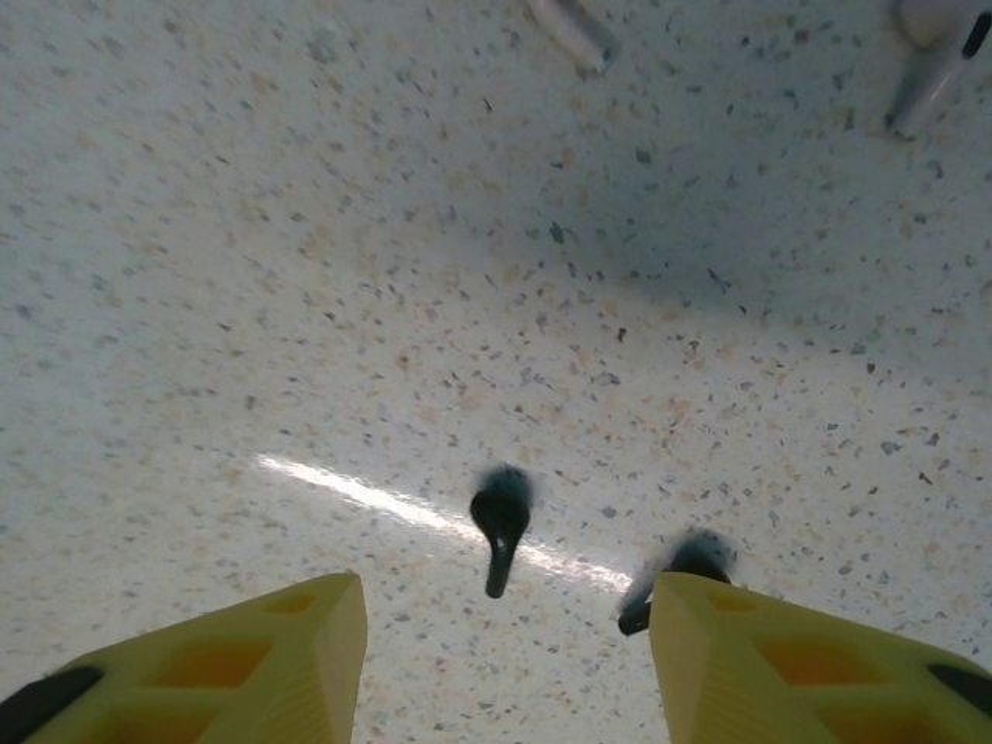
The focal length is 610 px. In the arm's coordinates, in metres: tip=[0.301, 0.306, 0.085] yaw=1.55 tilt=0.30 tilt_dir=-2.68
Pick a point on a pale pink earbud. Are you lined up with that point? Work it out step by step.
Pale pink earbud: at (949, 27)
Where the gripper would land: (543, 458)
Error right in the image ≈ 0.081 m
Error up in the image ≈ 0.097 m
Image right, in the arm's axes = (cos(yaw), sin(yaw)) = (cos(1.55), sin(1.55)) = (0.021, 1.000)
Image up, in the arm's axes = (-sin(yaw), cos(yaw)) = (-1.000, 0.021)
Move = error right × image right + error up × image up = 0.081 × (0.021, 1.000) + 0.097 × (-1.000, 0.021) = (-0.095, 0.083) m
Goal = tip + move = (0.301, 0.306) + (-0.095, 0.083) = (0.206, 0.389) m
Distance to move = √((-0.095)² + 0.083²) = 0.126 m
Lined up (within 0.02 m)? 0.126 ≥ 0.02, so no
